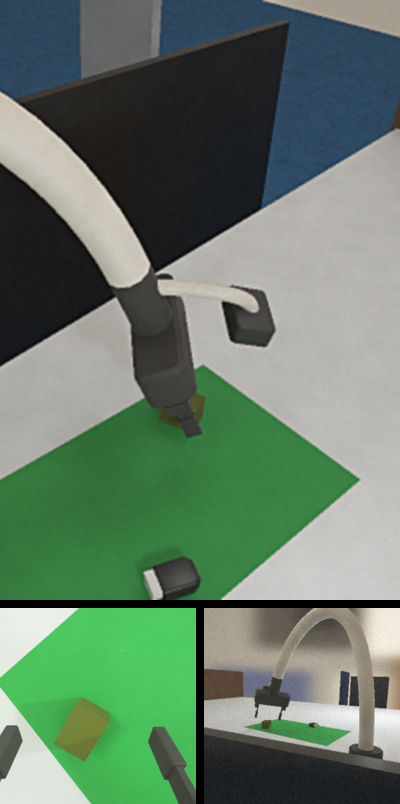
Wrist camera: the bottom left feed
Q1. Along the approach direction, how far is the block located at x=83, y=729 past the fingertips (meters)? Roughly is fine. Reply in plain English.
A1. Depth-wise, along the approach, the block located at x=83, y=729 lies in front of the fingers by 0.01 m.

